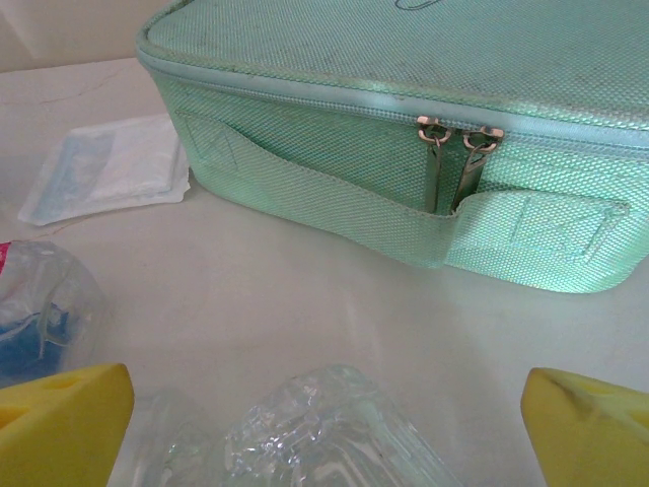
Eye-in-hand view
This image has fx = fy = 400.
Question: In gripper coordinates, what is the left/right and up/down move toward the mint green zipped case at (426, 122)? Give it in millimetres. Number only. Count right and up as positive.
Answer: 32, 49

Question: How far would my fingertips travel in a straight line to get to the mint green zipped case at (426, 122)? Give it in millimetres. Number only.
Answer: 89

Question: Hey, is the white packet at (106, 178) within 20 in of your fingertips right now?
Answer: Yes.

